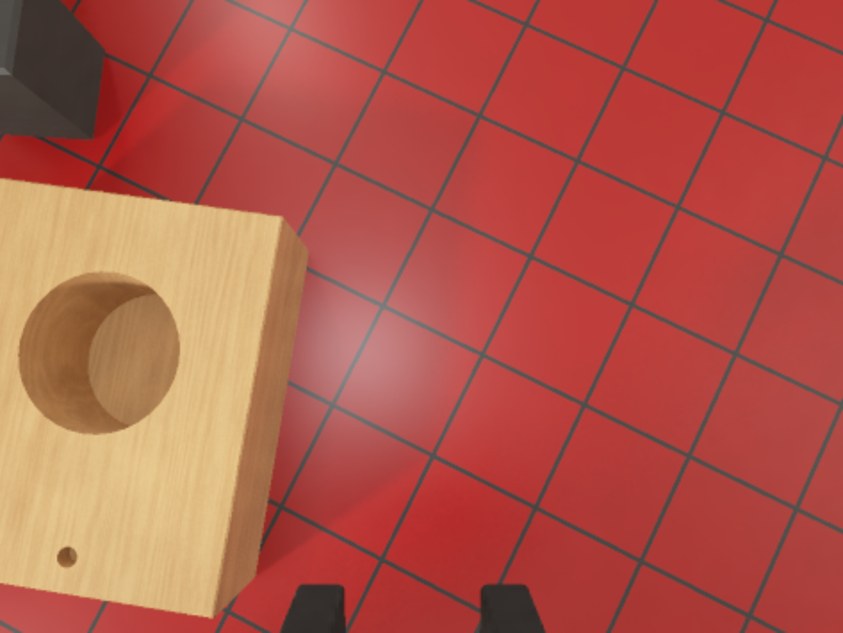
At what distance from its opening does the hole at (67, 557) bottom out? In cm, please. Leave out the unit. 0.5
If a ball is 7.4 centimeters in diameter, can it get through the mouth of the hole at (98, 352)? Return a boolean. false
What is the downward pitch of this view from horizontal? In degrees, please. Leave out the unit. 80
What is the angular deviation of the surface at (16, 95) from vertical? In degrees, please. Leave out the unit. 0
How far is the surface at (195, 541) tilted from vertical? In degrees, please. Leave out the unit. 90
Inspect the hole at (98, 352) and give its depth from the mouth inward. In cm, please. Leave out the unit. 3.0
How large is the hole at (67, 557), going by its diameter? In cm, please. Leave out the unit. 0.5
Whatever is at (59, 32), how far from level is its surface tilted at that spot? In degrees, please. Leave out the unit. 90
